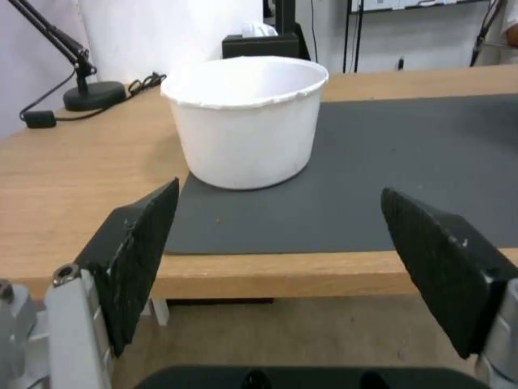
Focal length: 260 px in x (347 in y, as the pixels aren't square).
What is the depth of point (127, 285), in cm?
8.5
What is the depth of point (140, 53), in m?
0.808
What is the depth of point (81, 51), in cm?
65.1
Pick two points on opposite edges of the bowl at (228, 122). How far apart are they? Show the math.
Real size ≈ 18.3 cm
Opposite edges: (176, 124), (316, 121)
Apparent size = √((316 − 176)² + (124 − 121)²) = 140 px
